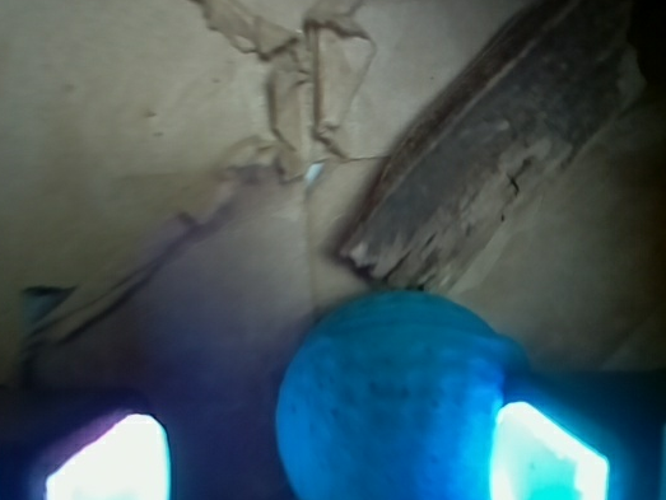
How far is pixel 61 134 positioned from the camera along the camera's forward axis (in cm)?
6.5

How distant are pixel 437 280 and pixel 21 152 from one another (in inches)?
3.00

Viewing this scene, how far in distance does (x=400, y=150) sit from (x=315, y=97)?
0.059ft

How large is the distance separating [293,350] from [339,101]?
0.045m

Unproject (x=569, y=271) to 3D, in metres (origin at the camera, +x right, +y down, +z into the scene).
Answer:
(0.048, 0.004, 0.085)

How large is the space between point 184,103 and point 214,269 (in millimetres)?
28

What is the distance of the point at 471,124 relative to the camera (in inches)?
3.14

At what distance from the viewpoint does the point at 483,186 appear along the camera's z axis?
81 mm

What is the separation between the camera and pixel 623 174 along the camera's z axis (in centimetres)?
8.6

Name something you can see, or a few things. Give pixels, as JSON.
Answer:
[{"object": "blue ball", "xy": [391, 420]}]

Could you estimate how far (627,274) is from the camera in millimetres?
86

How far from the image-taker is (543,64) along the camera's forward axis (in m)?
0.082

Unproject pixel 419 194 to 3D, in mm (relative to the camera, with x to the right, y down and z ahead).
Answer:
(16, -10, 79)

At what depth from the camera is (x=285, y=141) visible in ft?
0.239

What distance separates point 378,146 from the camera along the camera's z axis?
7.6cm
